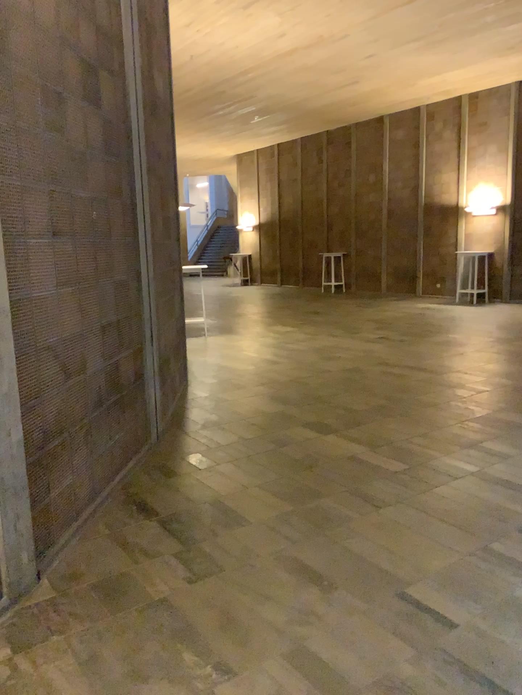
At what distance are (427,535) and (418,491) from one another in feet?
1.74

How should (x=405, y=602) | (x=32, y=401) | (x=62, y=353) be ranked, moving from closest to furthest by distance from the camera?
(x=405, y=602) → (x=32, y=401) → (x=62, y=353)

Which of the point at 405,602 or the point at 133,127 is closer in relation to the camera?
the point at 405,602

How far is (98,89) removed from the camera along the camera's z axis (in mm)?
3420

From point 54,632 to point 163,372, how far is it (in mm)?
2590

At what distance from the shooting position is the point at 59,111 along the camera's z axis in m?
2.92

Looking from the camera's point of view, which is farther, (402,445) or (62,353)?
(402,445)

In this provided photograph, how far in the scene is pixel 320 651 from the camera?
2.18 metres

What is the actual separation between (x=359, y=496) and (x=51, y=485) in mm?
1745

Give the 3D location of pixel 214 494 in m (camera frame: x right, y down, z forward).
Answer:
(-0.28, 0.95, 3.55)

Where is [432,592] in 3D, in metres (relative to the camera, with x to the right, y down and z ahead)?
(0.75, 1.10, 2.51)

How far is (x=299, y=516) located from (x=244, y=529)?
333mm

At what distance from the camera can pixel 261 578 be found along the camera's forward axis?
8.70ft

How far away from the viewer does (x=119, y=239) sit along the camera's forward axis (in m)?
3.77

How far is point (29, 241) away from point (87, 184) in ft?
2.46

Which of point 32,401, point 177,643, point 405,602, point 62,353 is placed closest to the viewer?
point 177,643

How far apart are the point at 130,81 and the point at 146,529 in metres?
2.95

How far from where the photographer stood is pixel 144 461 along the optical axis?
4.09 metres

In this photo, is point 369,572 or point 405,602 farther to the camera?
point 369,572

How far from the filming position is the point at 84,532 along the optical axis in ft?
10.1

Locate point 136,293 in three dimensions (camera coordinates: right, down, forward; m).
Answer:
(-0.87, -0.33, 4.07)

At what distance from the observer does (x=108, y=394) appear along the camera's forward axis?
3559mm

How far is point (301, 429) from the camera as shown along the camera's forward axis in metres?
4.72
